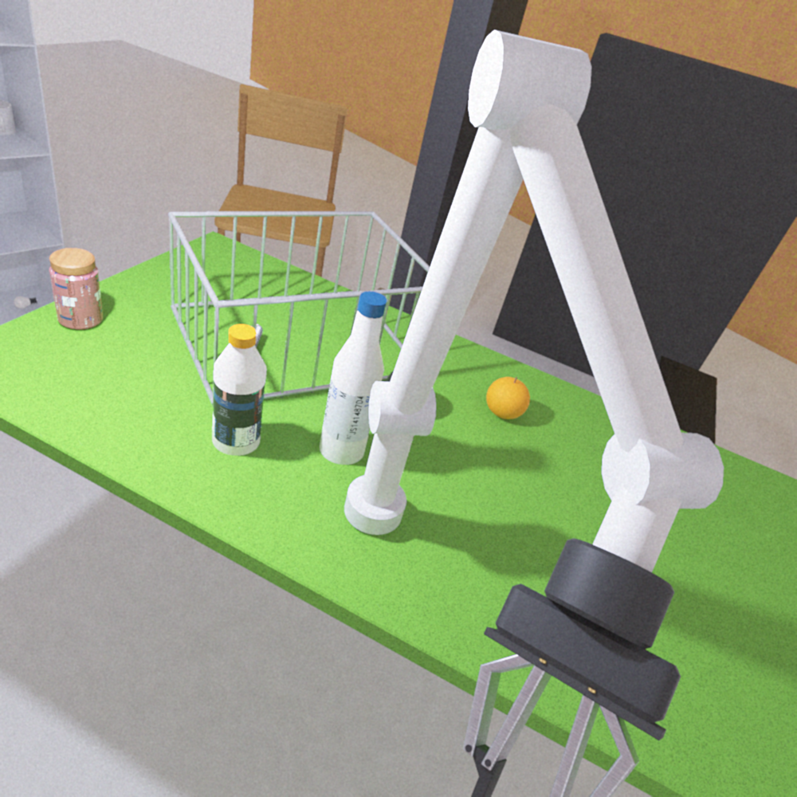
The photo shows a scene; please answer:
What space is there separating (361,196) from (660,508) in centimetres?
390.3

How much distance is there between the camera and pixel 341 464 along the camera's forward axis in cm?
78.8

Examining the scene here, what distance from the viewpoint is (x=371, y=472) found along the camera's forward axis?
67.5 cm

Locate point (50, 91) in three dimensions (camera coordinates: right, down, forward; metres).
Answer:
(-2.480, -2.191, 4.344)

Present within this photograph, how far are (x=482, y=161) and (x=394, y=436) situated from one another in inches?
11.98

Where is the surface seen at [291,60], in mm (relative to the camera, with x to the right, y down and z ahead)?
(-929, -2931, 5277)

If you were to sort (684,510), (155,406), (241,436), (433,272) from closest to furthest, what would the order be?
(433,272) → (241,436) → (155,406) → (684,510)

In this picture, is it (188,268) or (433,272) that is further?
(188,268)

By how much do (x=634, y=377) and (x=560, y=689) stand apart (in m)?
0.37

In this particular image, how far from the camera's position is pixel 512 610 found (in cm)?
41.7

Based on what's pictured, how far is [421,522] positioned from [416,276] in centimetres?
142.0

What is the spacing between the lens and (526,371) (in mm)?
1055

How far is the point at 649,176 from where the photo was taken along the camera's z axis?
7.672 feet

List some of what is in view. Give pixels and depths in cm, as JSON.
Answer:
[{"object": "bottle", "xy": [354, 385], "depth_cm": 70.8}]

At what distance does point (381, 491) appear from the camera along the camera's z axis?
0.68 meters

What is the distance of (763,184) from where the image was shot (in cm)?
220.0

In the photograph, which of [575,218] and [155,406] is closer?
[575,218]

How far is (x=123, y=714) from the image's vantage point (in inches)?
52.84
